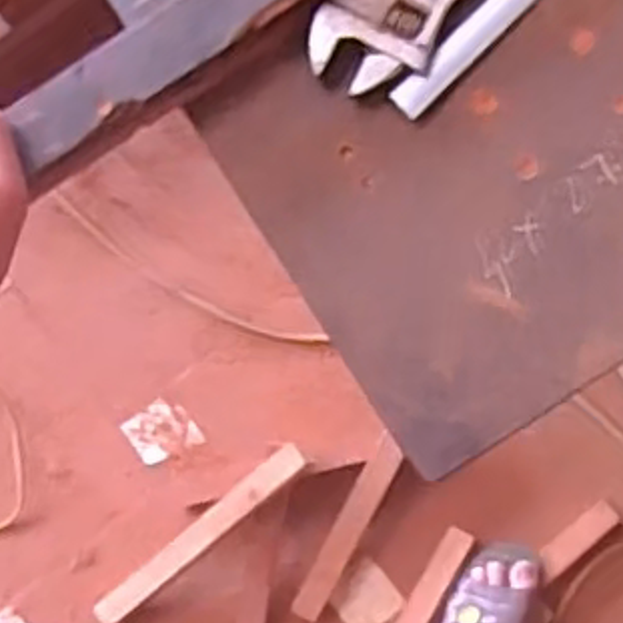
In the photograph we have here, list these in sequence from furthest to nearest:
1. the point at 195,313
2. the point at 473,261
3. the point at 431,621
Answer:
the point at 195,313 → the point at 431,621 → the point at 473,261

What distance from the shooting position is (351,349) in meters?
0.542

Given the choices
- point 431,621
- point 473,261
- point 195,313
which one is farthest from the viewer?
point 195,313

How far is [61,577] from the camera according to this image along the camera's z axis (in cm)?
139.1

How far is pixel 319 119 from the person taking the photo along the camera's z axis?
55.2cm

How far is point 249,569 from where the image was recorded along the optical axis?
133.2cm

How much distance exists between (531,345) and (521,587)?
31.80 inches

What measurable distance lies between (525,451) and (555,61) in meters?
0.826

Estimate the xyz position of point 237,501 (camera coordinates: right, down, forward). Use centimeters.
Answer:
(-8.1, 21.3, 129.7)

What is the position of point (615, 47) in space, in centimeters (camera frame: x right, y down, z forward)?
(14.2, -12.3, 53.8)

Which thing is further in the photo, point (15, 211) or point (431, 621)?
point (431, 621)

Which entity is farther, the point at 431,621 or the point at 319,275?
the point at 431,621

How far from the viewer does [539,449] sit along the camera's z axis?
1.307 meters

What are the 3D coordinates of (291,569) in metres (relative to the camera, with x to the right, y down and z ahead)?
(-0.023, 0.300, 1.332)

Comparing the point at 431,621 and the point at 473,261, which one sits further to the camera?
the point at 431,621

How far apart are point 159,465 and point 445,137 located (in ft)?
3.069

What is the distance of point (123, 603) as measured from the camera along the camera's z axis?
1341mm

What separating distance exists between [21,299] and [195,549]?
391 millimetres

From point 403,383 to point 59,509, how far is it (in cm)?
95.9

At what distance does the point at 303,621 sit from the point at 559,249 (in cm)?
90.6

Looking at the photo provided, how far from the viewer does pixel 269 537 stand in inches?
52.53

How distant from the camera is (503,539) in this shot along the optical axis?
51.62 inches

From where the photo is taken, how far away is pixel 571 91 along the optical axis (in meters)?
0.537
